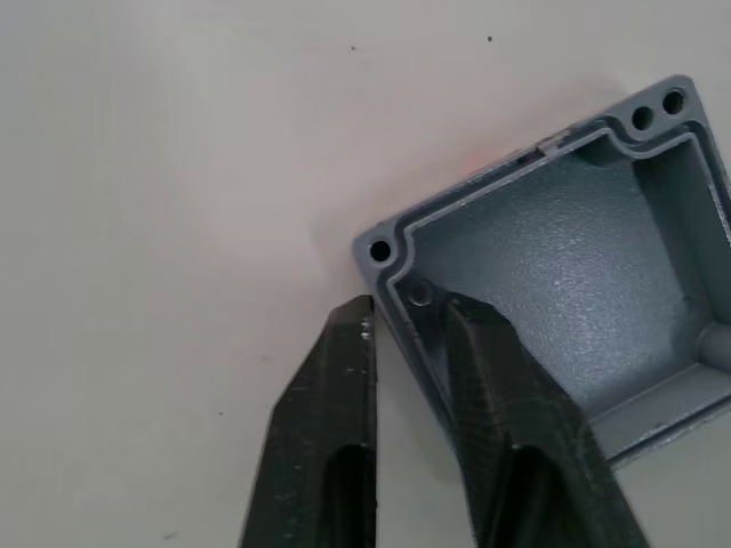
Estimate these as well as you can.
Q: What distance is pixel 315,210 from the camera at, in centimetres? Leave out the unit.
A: 10.1
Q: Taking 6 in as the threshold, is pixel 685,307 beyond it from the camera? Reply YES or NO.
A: NO.
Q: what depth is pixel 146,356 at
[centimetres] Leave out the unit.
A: 10.2
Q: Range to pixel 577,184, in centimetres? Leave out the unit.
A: 9.9
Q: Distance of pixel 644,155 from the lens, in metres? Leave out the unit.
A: 0.088
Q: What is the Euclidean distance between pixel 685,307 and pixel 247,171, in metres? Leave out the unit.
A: 0.105
